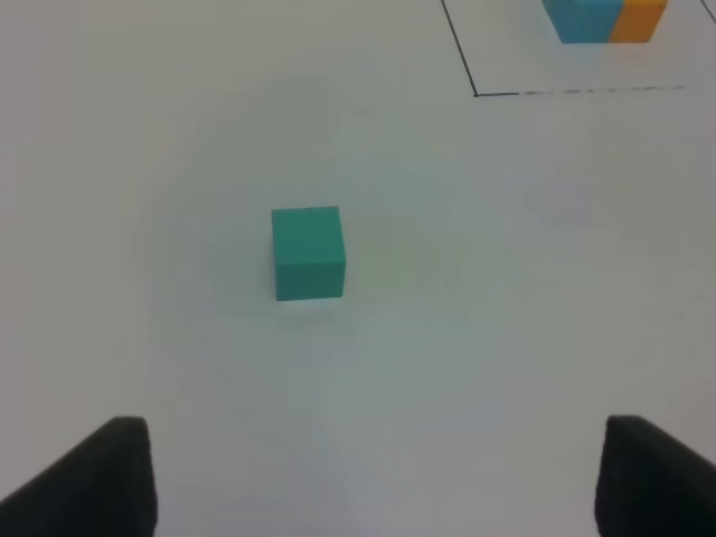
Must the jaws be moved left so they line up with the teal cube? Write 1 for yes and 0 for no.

1

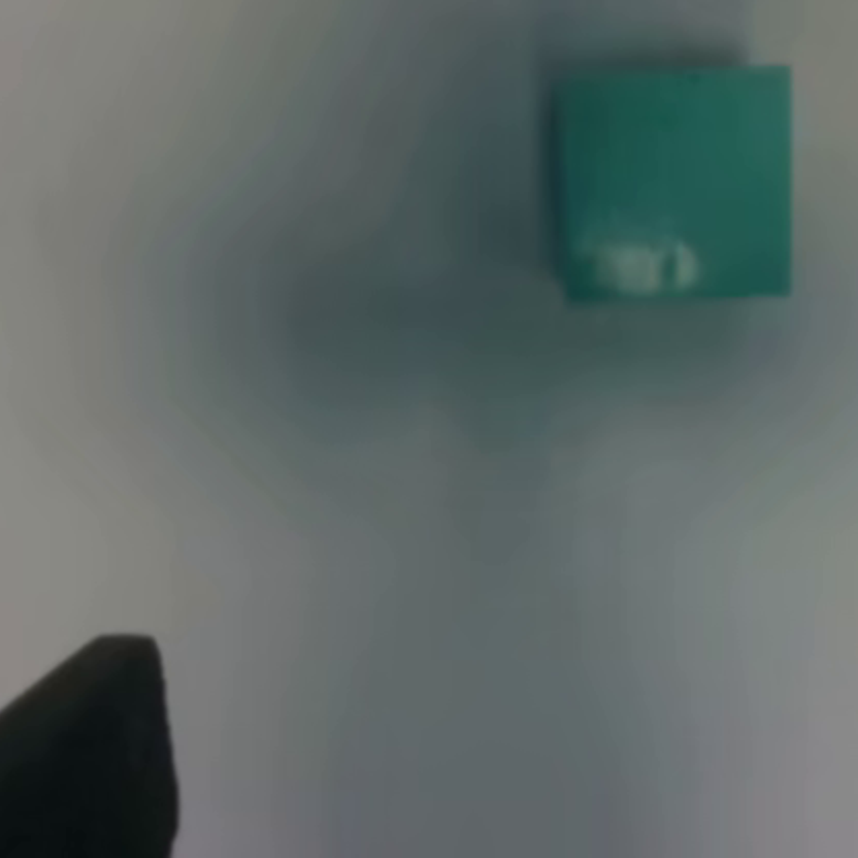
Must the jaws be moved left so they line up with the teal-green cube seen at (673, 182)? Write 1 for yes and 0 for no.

0

